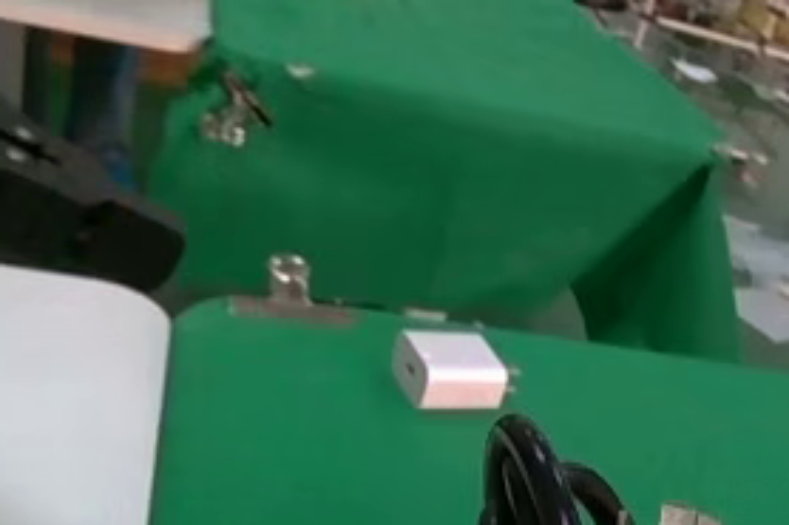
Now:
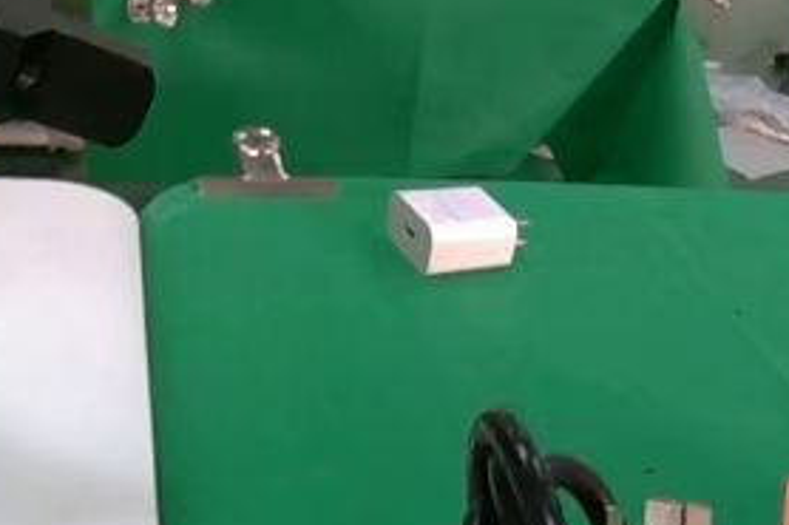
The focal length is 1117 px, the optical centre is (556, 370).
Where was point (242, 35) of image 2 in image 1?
[298, 161]
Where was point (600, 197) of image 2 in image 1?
[593, 355]
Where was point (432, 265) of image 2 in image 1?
[426, 400]
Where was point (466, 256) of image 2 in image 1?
[458, 396]
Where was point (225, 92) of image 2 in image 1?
[273, 210]
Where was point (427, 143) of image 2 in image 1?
[450, 278]
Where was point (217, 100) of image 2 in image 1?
[266, 215]
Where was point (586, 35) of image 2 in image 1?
[617, 196]
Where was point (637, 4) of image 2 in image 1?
[667, 173]
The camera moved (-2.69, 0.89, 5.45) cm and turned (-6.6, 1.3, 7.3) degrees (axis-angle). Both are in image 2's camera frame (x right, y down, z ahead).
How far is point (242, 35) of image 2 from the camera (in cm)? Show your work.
Match in image 1: (298, 161)
Lens distortion: small
Corrected for the turn = (298, 161) rotated by (6.6, -1.3, -7.3) degrees = (230, 61)
Parallax in y = 61 - 35 = 26 px
Pixels from centre = 61 - 370 = -309 px
Depth = (focal length * move down - pixels from centre * move ahead) / parallax = (1117 * 0.89 - (-309) * 5.45) / 26 = (994.13 - (-1684.05)) / 26 = 2678.18 / 26 = 103.0 cm
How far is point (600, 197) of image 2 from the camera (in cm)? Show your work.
Match in image 1: (593, 355)
Lens distortion: small
Corrected for the turn = (593, 355) rotated by (6.6, -1.3, -7.3) degrees = (557, 223)
Parallax in x = 557 - 600 = -43 px
Pixels from centre = 557 - 556 = 1 px
Depth = (focal length * move right - pixels from centre * move ahead) / parallax = (1117 * (-2.69) - 1 * 5.45) / (-43) = (-3004.73 - 5.45) / (-43) = -3010.18 / (-43) = 70.0 cm
